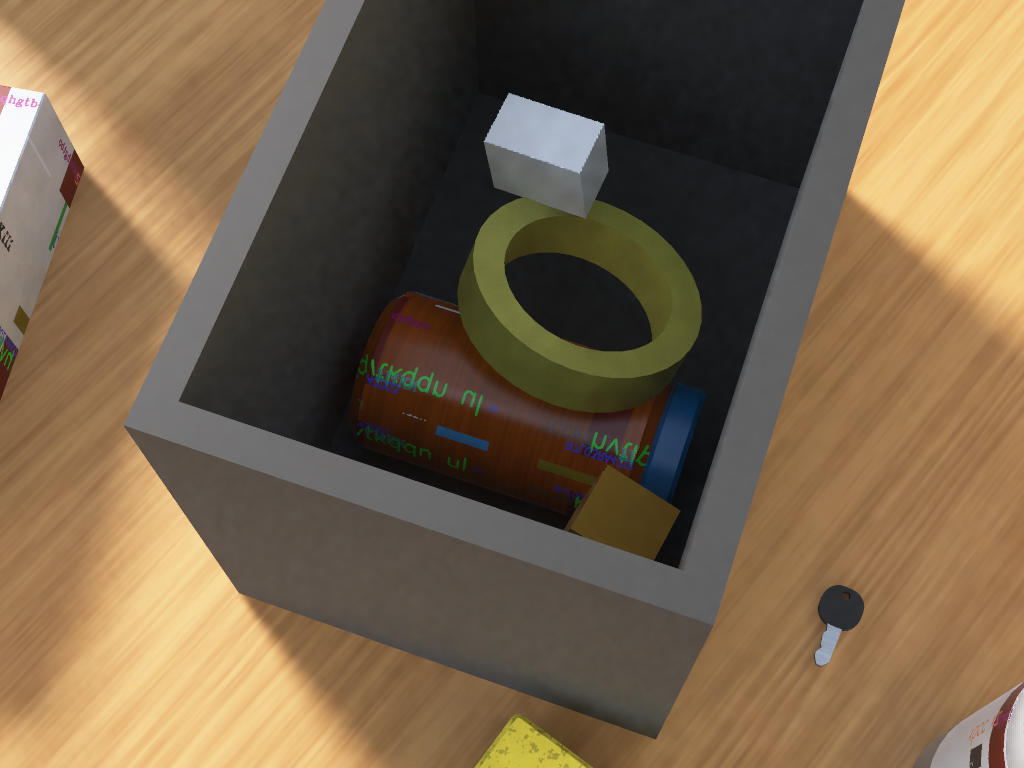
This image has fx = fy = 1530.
The depth of the spot at <869, 331> is seventy-five centimetres.
From where the picture was taken, the block at <547, 155> is about sixty-four centimetres away.
The key at <837, 618> lies at roughly sixty-nine centimetres from the camera.
The camera sees the jar at <500, 424> at a depth of sixty-six centimetres.
Between the spot at <453, 129> and the spot at <612, 415>, the one lying at greater depth is the spot at <453, 129>.
The distance of the block at <547, 155> from the spot at <612, 415> is about eleven centimetres.
The real-world distance between the key at <837, 618> and the jar at <500, 424> is approximately eighteen centimetres.
